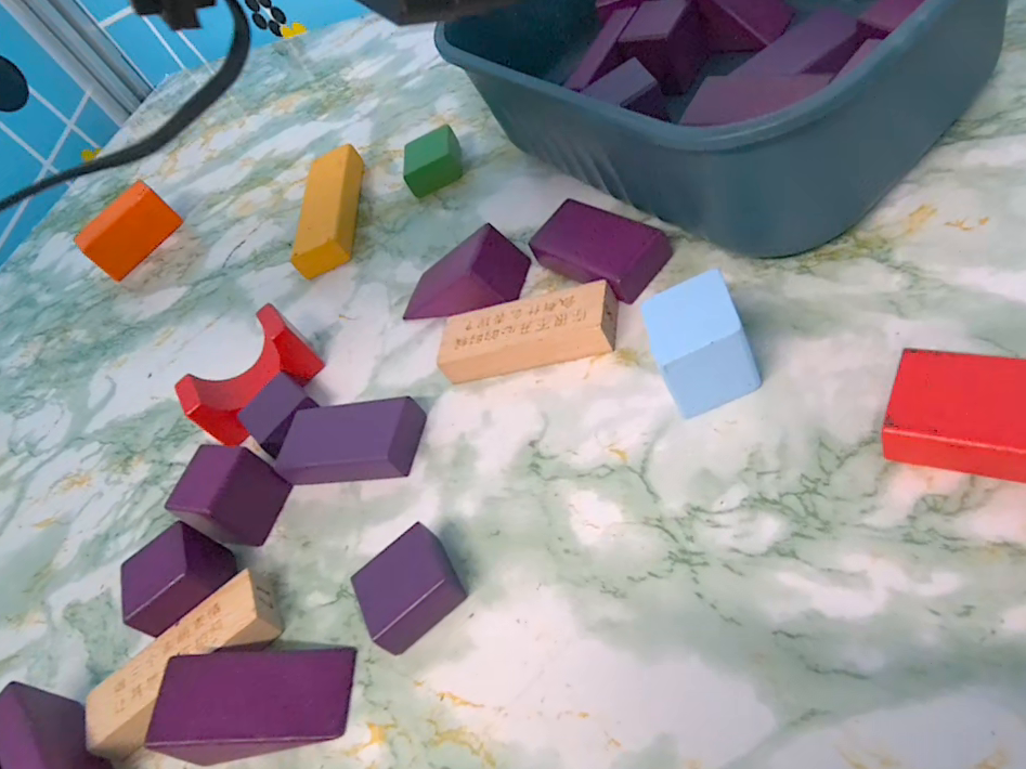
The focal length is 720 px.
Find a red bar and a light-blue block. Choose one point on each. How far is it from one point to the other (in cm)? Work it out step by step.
Red bar: at (998, 416), depth ≈ 19.8 cm
Light-blue block: at (702, 353), depth ≈ 23.3 cm
Difference across the image ≈ 7.7 cm
Depth difference = 23.3 − 19.8 = 3.5 cm
Straight-line distance = √(difference across the image² + depth difference²) = √(7.7² + 3.5²) = 8.5 cm
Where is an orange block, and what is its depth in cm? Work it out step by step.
Location: (139, 218)
Edge pixels: (95, 263), (160, 198)
Apparent size = √((160 − 95)² + (263 − 198)²) = 92 px
Actual size ≈ 5.8 cm
Distance from the camera = focal length × actual size / apparent size = 720 × 5.8 / 92 = 45.4 cm
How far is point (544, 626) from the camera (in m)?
0.231
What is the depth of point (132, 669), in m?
0.267
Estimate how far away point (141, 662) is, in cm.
26.9
